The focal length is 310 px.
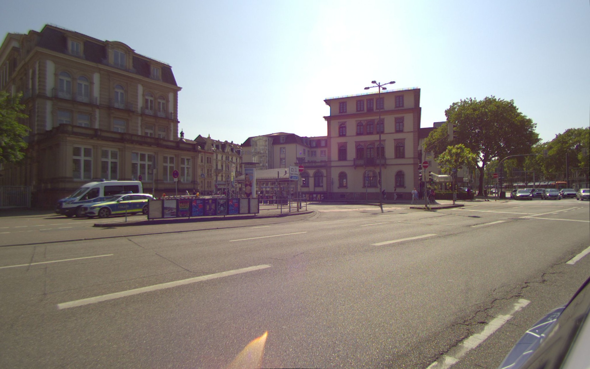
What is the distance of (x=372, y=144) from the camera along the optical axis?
4764 centimetres

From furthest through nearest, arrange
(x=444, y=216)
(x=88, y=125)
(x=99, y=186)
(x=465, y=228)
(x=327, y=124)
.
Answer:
(x=327, y=124) → (x=88, y=125) → (x=99, y=186) → (x=444, y=216) → (x=465, y=228)

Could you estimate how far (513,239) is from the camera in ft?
27.6

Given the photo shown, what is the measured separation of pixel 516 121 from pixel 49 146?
67940mm

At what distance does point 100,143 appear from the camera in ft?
93.7

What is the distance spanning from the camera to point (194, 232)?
11.1 m

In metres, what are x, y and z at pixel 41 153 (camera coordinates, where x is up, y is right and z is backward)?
(2.65, -24.90, -30.48)

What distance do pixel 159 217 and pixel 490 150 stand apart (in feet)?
217

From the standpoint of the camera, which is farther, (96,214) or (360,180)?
(360,180)

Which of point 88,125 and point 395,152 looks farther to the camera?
point 395,152

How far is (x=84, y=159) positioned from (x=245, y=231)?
24.1 metres

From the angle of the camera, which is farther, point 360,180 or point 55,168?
point 360,180

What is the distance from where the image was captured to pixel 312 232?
10399mm

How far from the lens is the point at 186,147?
3697 centimetres

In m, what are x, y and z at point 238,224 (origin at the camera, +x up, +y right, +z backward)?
(-1.91, -2.40, -14.04)

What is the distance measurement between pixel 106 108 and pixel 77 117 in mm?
3099

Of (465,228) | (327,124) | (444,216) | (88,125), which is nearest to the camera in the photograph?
(465,228)

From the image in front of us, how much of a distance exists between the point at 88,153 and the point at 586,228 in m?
40.1

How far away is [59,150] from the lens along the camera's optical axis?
26.2 metres

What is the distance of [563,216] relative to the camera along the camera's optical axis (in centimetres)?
1512

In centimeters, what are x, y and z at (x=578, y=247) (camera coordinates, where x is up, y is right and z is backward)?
(-153, 688, -730)

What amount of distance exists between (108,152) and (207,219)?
19716 mm

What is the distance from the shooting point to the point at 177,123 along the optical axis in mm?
42281
